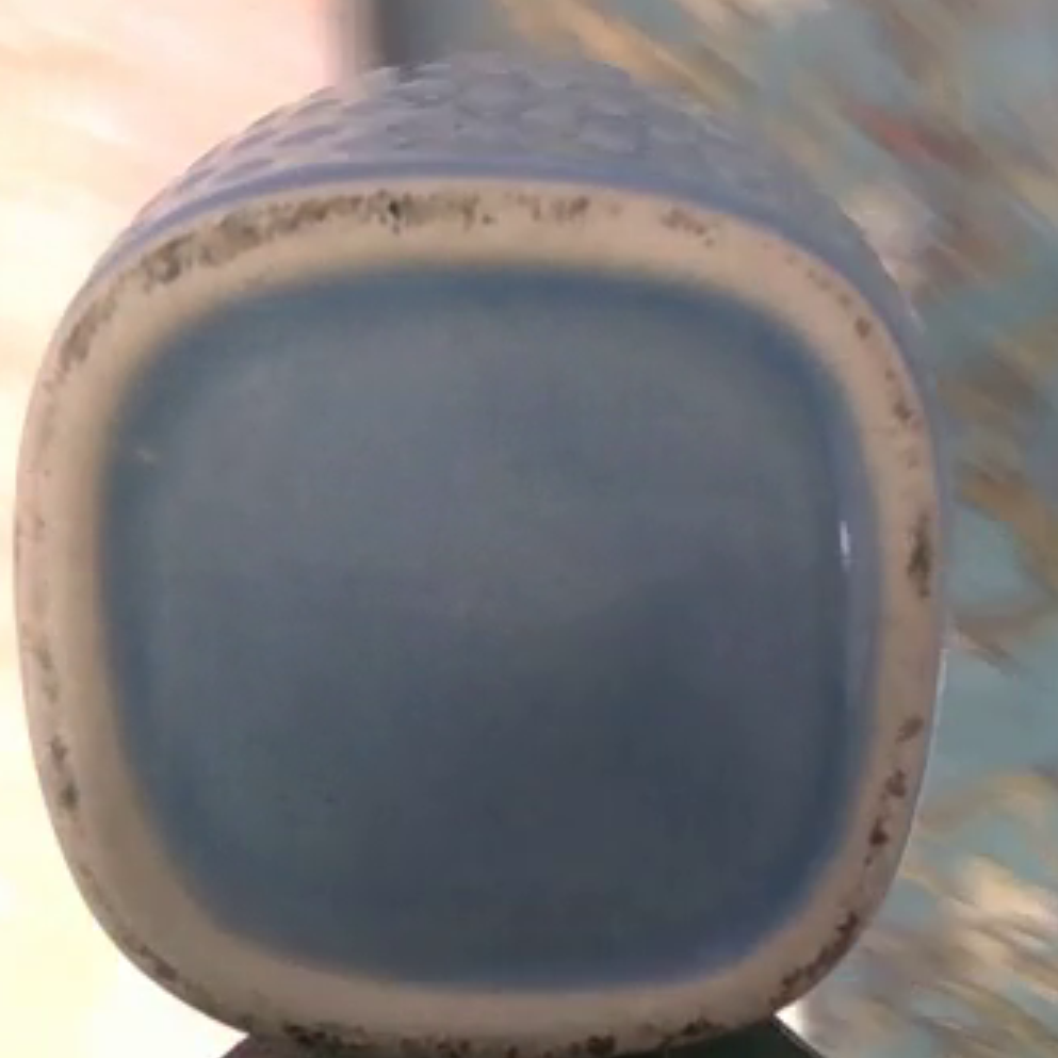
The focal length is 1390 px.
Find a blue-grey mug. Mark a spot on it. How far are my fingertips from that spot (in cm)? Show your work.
Where the fingertips would meet: at (542, 875), depth ≈ 14.9 cm
Blue-grey mug: at (481, 516), depth ≈ 7.4 cm
Ahead = object depth - fingertip depth = 7.4 - 14.9 = -7.5 cm
Right of the fingertips ≈ -0.1 cm
Down from the fingertips ≈ -2.9 cm
Distance = √(ahead² + right² + down²) = √((-7.5)² + (-0.1)² + (-2.9)²) = 8.0 cm
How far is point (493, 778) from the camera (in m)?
0.078
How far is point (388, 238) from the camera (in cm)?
7.0
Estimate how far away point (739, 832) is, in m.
0.080
